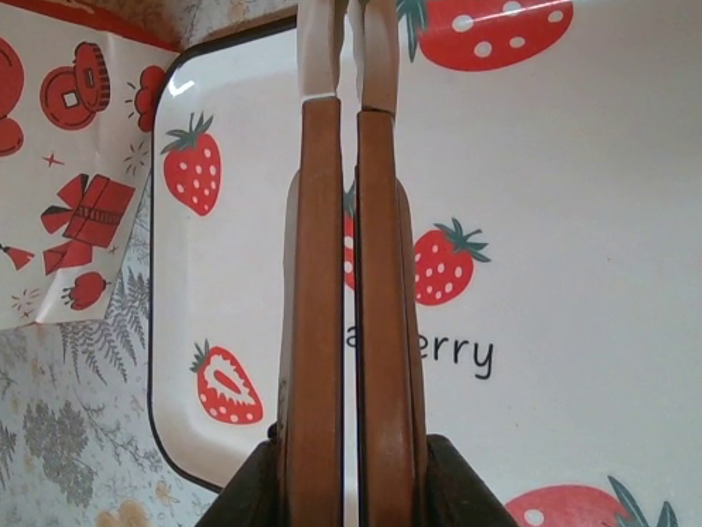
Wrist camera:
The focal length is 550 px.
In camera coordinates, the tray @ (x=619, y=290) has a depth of 20.7 centimetres.
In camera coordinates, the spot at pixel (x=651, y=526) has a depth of 19.8 centimetres.
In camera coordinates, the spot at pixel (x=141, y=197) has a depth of 38.6 centimetres.
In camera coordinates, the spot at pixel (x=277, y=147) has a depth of 30.9 centimetres.
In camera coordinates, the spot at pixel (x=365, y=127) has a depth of 10.0 centimetres.
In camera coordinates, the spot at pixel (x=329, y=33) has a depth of 10.3 centimetres.
